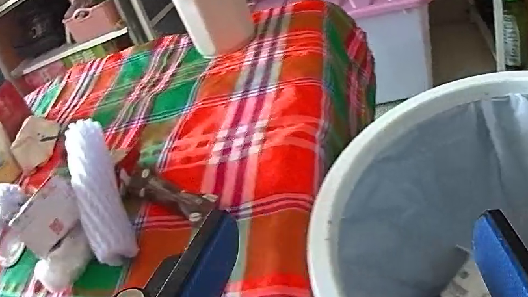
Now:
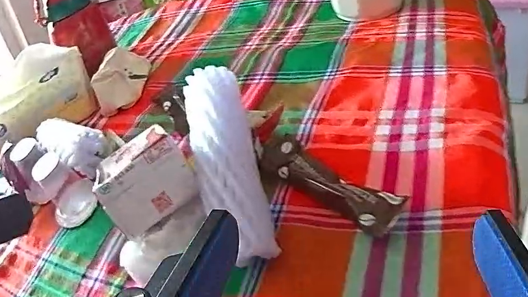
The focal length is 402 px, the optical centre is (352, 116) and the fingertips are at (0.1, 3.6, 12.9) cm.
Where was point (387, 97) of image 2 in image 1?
[226, 119]
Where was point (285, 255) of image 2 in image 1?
[143, 253]
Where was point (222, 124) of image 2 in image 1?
[89, 163]
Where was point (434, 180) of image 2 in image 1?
[249, 179]
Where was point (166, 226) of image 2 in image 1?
[63, 243]
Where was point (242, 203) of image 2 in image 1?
[104, 218]
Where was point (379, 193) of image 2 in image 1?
[204, 195]
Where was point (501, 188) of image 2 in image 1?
[305, 177]
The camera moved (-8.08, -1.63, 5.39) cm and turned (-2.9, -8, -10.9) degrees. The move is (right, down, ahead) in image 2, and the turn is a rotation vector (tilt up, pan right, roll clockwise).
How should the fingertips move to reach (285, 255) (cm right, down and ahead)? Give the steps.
Match in image 1: (143, 253)
Lens distortion: too large to triangulate
Estimated depth ~ 19.0 cm
Right of the camera ~ -3.4 cm
Down from the camera ~ 7.0 cm
From the fingertips = (right, down, depth) - fingertips = (-3.4, 7.0, 19.0) - (0.1, 3.6, 12.9) = (-3.5, 3.4, 6.1) cm
Between the fingers? no
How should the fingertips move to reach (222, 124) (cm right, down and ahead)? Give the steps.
Match in image 1: (89, 163)
Lens distortion: too large to triangulate
Estimated depth ~ 19.9 cm
Right of the camera ~ -6.7 cm
Down from the camera ~ 0.4 cm
From the fingertips = (right, down, depth) - fingertips = (-6.7, 0.4, 19.9) - (0.1, 3.6, 12.9) = (-6.8, -3.2, 7.0) cm
Between the fingers? no
